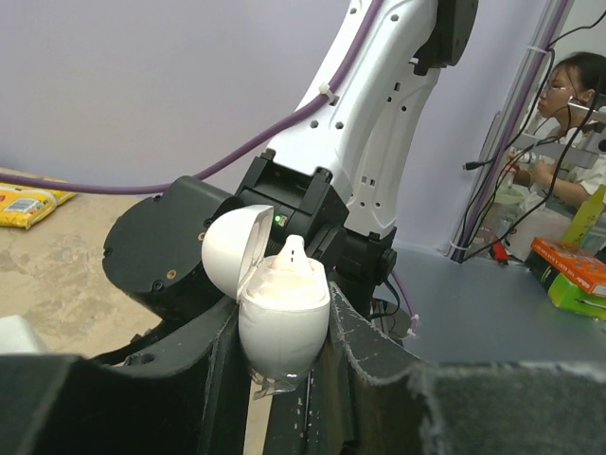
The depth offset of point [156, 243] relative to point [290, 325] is 7.8 cm.
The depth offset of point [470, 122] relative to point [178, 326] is 50.2 cm.
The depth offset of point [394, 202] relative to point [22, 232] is -11.3 cm.
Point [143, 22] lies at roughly 66.2 cm from the camera.
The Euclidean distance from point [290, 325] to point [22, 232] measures 63.0 cm.
